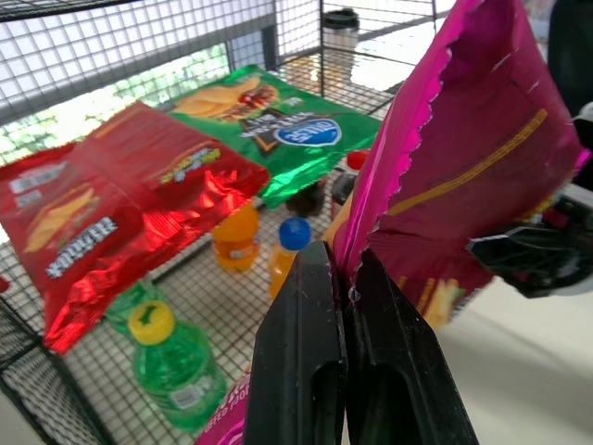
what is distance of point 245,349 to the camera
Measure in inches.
16.2
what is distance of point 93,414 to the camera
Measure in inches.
14.1
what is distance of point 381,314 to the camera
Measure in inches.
2.7
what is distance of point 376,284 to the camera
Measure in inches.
2.9
